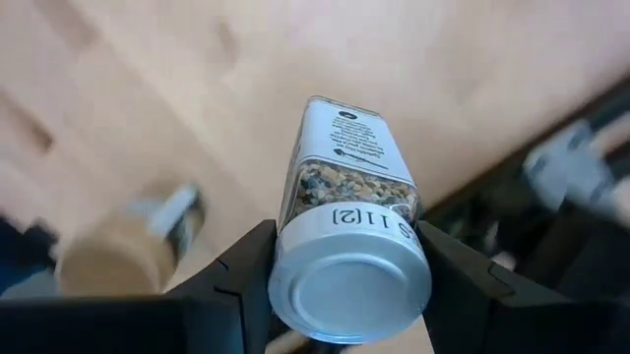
### Guess how far point 571,96 is from the lens.
roughly 26.3 cm

### Depth of point 333,71 from the viewer?
roughly 25.3 cm

### Could you estimate how far point 179,65 is from the camera?
roughly 24.8 cm

### Estimate how far from the lens point 485,213 is.
roughly 27.2 cm

### i need the depth for point 226,73
roughly 25.1 cm

### distance camera point 502,244
roughly 27.7 cm

### Find the real distance, not the image one, between point 333,71 and point 339,81.
roughly 0.9 cm

